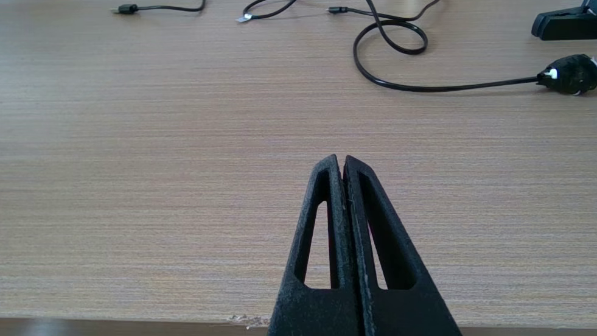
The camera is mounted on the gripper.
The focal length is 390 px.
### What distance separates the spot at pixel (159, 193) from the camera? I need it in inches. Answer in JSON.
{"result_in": 9.7}

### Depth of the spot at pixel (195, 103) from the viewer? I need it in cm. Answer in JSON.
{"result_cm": 31.8}

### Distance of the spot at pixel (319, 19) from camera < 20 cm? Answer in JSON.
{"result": false}

